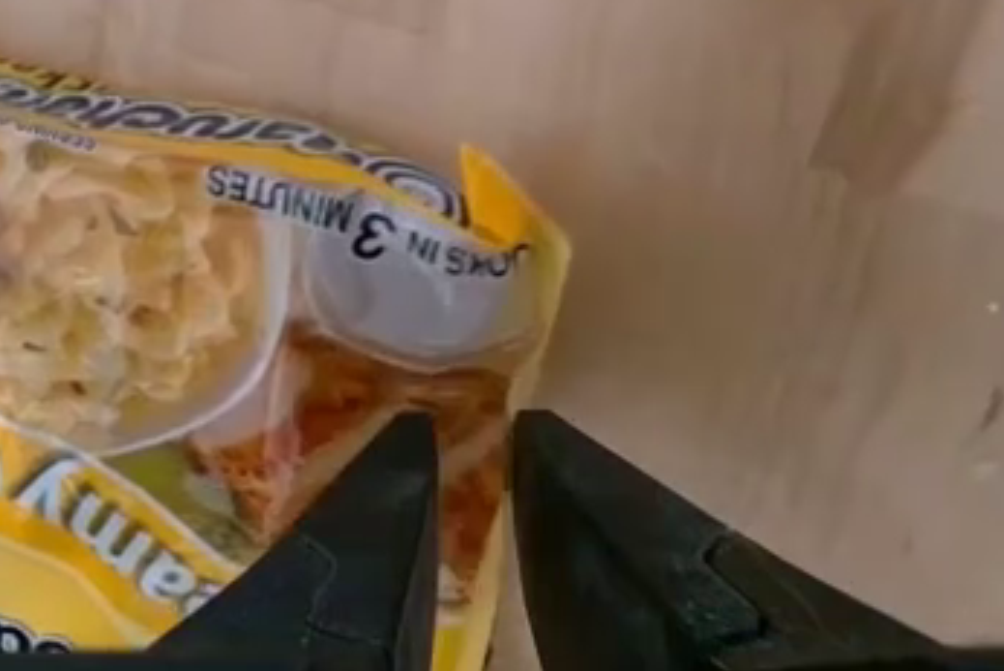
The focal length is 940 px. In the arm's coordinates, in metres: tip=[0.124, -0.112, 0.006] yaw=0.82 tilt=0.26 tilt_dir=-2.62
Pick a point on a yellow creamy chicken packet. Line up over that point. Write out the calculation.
Yellow creamy chicken packet: at (13, 393)
Going straight down, the gripper lands at: (480, 465)
Error right in the image ≈ -0.055 m
Error up in the image ≈ 0.008 m
Image right, in the arm's axes = (cos(yaw), sin(yaw)) = (cos(0.82), sin(0.82)) = (0.682, 0.731)
Image up, in the arm's axes = (-sin(yaw), cos(yaw)) = (-0.731, 0.682)
Move = error right · image right + error up · image up = -0.055 · (0.682, 0.731) + 0.008 · (-0.731, 0.682) = (-0.043, -0.035) m
New position = tip + move = (0.124, -0.112) + (-0.043, -0.035) = (0.081, -0.147) m
Distance to move = √((-0.043)² + (-0.035)²) = 0.055 m
Lined up to begin with (within 0.02 m)? 0.055 ≥ 0.02, so no
